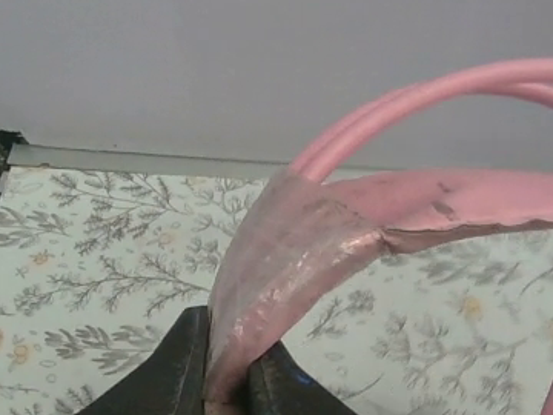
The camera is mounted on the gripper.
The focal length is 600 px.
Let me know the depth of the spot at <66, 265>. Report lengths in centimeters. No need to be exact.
44 cm from the camera.

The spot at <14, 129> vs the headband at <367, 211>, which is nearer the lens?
The headband at <367, 211>, it seems.

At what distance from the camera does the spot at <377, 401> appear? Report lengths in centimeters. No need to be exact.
Roughly 38 cm.

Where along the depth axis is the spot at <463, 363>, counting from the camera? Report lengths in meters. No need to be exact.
I'd estimate 0.40 m.

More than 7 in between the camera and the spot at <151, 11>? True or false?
True.

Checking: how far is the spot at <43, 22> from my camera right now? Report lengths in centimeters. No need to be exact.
41 cm.

